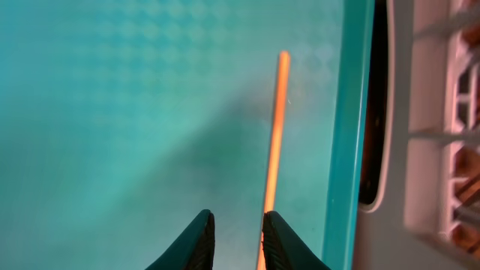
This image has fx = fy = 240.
The thin wooden stick lies roughly 0.130m from the fingertips.
